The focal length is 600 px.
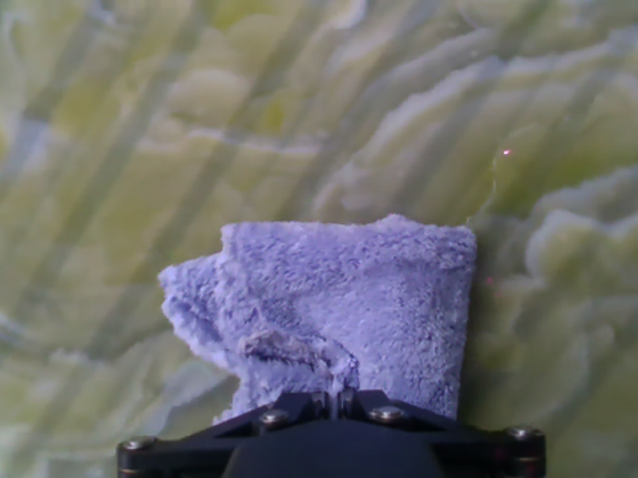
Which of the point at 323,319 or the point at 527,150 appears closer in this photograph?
the point at 323,319

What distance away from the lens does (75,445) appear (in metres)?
0.31

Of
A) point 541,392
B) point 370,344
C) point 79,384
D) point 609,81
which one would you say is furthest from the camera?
point 79,384

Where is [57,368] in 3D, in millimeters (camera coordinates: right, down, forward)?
(-129, 64, 305)

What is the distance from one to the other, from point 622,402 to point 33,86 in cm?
31.2

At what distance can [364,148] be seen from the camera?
0.902 feet

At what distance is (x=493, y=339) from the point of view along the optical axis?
0.28m

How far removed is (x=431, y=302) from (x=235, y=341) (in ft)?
0.24

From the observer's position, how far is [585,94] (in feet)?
0.86

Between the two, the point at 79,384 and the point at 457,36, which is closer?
the point at 457,36

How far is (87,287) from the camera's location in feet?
0.98

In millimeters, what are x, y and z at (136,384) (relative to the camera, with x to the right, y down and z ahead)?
(-90, 72, 301)

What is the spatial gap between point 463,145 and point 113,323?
0.616 ft

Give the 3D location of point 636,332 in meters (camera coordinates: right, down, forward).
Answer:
(0.146, 0.043, 0.272)

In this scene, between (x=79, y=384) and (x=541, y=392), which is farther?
(x=79, y=384)

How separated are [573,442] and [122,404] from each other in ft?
0.72

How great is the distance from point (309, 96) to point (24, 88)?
13.3cm

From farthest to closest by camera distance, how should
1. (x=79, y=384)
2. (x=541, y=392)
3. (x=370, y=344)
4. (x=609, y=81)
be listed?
(x=79, y=384) → (x=541, y=392) → (x=609, y=81) → (x=370, y=344)

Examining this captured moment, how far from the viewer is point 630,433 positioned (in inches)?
10.97

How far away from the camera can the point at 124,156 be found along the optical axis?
0.29 meters

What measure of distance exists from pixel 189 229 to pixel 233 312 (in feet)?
0.26

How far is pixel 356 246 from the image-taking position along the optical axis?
0.23 metres

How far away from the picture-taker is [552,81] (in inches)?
10.33
